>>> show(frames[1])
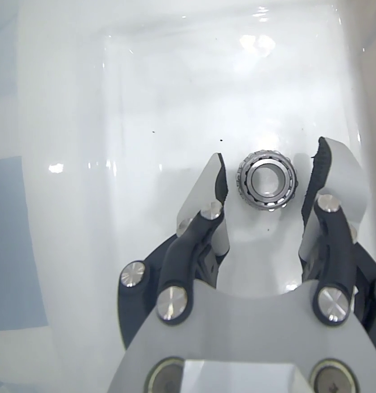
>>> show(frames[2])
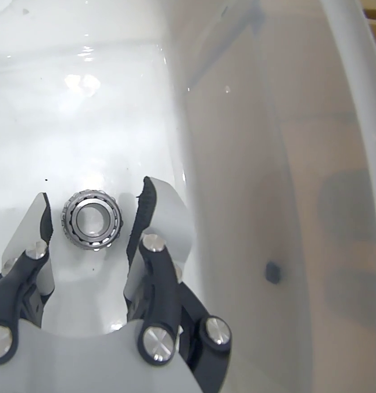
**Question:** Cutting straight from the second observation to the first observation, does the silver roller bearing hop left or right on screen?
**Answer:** Right.

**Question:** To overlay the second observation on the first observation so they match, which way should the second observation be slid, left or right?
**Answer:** Right.

